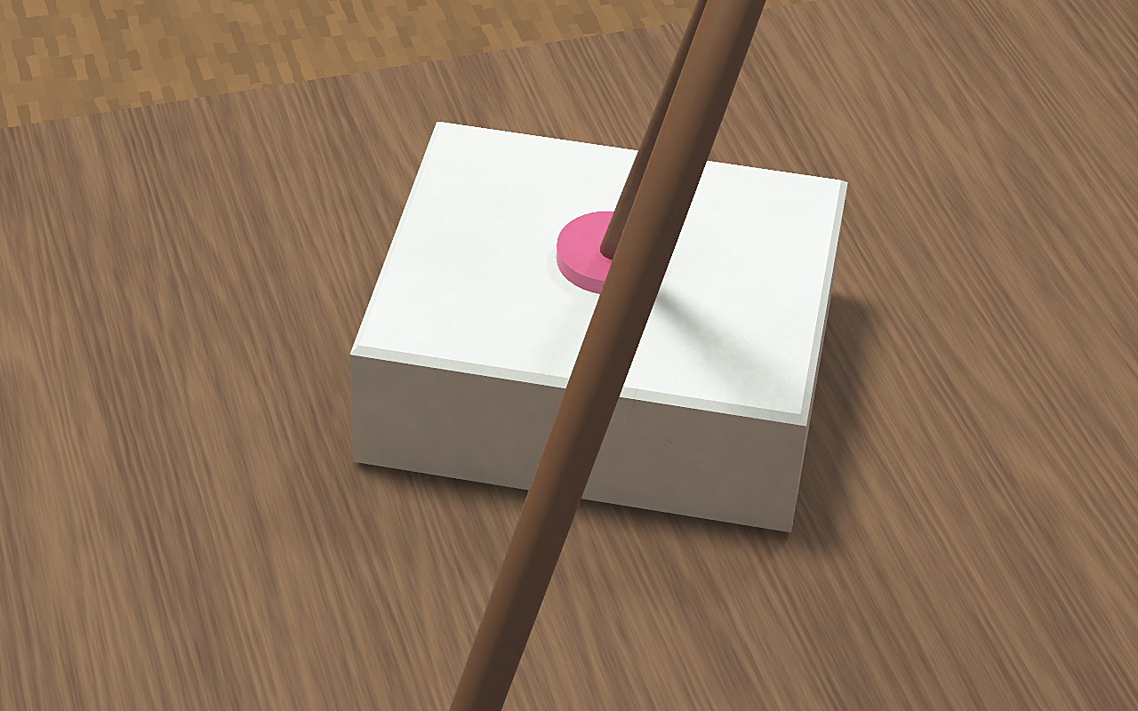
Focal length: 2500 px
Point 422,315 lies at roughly 675 millimetres from the camera.
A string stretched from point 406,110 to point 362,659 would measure 231 millimetres.
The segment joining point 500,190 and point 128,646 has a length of 169 millimetres.
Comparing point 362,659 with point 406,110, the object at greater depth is point 406,110.
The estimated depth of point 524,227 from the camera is 703 millimetres.
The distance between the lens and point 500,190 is 715 millimetres.
